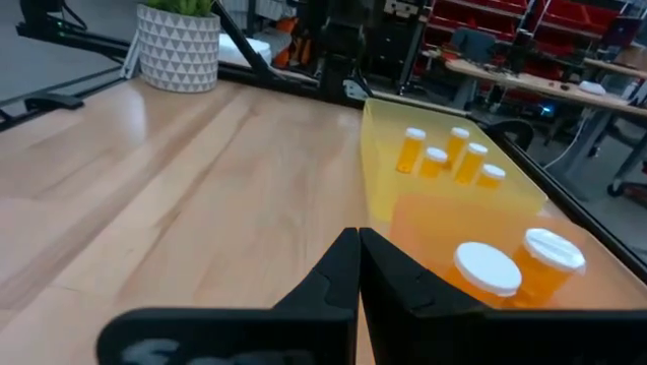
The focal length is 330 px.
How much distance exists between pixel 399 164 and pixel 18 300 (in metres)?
0.420

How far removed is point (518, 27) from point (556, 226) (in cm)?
407.9

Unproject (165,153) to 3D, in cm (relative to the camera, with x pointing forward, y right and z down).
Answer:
(39.6, -19.1, -3.6)

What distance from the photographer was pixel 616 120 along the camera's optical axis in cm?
305.0

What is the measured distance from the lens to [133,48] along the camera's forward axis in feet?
1.954

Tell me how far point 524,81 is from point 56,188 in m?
2.718

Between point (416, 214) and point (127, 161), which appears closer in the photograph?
point (416, 214)

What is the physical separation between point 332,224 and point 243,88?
434 mm

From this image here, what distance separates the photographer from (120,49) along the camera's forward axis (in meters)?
0.667

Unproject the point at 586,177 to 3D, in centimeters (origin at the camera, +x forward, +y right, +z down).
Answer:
(306.6, 247.6, -4.8)

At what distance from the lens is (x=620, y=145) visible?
3.290m

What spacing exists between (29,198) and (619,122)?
413.1 cm

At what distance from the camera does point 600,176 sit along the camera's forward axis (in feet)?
10.397

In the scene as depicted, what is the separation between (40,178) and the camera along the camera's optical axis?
0.311 m

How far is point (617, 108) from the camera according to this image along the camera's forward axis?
229.0 centimetres

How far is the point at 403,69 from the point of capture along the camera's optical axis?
347.9 cm

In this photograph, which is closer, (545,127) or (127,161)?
(127,161)

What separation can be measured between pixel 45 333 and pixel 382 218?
0.967 feet

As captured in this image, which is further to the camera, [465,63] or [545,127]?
[545,127]

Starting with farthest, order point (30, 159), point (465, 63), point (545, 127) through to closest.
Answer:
point (545, 127) → point (465, 63) → point (30, 159)

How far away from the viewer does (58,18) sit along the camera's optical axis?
2.157 ft

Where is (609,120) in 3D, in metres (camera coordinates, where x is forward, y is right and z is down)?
(2.891, 2.540, -0.550)

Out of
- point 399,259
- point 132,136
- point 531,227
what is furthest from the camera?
point 132,136
